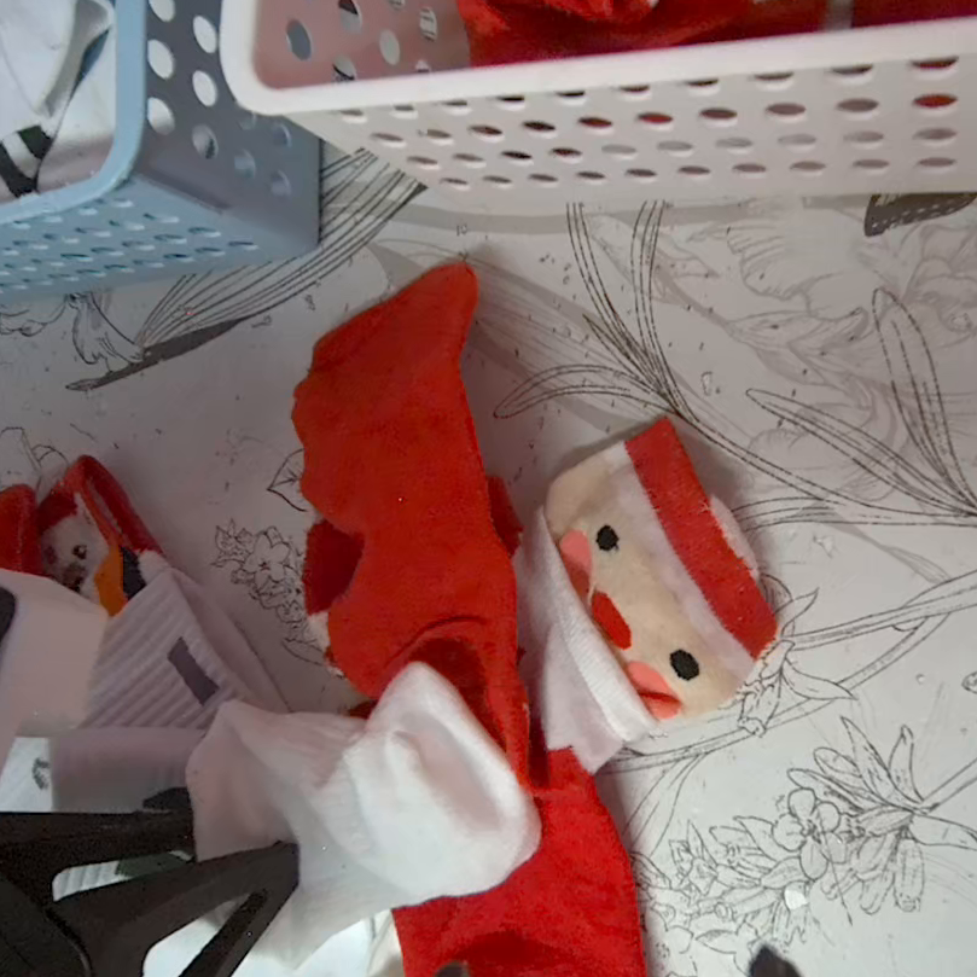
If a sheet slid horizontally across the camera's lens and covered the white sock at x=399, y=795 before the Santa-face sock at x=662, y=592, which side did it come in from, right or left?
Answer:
left
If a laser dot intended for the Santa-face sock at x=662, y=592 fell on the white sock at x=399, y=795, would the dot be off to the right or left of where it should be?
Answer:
left
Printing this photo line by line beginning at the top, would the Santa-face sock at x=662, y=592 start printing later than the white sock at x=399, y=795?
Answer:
no
